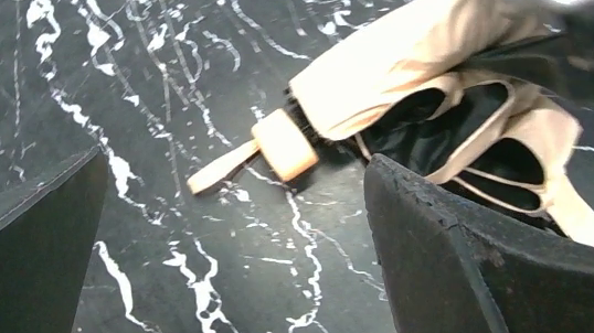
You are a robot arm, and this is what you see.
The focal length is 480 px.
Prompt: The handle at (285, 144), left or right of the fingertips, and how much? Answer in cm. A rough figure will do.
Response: 3 cm to the right

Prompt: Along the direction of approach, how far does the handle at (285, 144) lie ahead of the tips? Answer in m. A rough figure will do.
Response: Around 0.09 m

